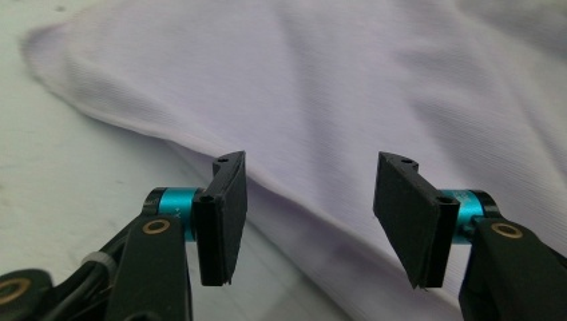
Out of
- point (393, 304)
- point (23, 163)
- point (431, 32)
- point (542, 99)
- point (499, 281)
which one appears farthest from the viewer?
point (431, 32)

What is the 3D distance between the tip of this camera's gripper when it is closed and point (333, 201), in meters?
0.030

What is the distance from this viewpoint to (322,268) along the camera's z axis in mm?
129

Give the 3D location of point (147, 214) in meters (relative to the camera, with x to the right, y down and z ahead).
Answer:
(-0.035, 0.014, 0.075)

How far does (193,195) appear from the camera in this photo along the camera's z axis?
8.0cm

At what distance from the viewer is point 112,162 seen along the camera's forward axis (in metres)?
0.149

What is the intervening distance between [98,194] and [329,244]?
0.114 meters

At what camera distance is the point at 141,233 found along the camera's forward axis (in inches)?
2.57

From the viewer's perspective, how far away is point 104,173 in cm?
14.6

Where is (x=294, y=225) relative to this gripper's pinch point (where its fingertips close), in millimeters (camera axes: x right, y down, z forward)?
(-4, 23, 25)

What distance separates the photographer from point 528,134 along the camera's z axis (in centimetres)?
16.9

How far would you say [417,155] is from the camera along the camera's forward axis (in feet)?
0.536

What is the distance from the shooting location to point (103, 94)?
0.535ft

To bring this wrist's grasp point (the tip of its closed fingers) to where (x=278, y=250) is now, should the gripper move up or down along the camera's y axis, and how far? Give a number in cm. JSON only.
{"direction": "down", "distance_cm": 3.4}

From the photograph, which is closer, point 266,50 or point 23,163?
point 23,163

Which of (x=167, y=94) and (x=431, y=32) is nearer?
(x=167, y=94)

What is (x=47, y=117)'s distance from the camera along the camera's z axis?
0.528ft

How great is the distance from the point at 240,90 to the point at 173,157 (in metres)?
0.058

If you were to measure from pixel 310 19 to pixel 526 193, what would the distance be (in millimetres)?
170

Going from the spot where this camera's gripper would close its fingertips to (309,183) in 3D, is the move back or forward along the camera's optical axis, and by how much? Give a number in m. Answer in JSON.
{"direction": "forward", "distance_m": 0.031}

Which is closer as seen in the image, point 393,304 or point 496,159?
point 393,304

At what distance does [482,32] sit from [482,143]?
0.110 metres

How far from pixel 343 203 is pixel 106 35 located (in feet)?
0.610

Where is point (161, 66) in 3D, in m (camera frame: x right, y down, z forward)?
(-0.078, -0.060, 0.184)

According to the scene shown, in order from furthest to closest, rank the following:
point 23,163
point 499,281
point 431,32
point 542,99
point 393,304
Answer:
1. point 431,32
2. point 542,99
3. point 23,163
4. point 393,304
5. point 499,281

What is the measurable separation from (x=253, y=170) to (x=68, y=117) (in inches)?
4.47

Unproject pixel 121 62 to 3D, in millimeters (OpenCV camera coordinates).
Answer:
(-101, -61, 180)
